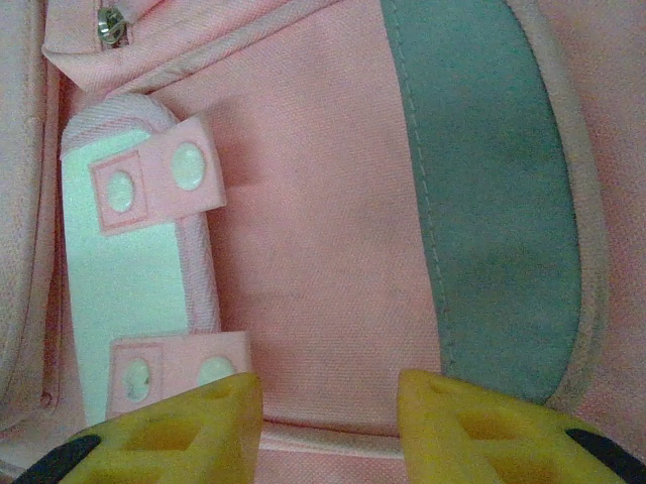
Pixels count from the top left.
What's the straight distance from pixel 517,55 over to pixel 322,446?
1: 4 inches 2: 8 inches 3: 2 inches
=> 1
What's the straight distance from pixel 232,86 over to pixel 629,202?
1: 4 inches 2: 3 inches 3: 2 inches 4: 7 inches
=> 1
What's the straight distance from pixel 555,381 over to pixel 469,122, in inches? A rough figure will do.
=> 2 inches
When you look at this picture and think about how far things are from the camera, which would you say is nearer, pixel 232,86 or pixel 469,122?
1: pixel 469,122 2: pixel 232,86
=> 1
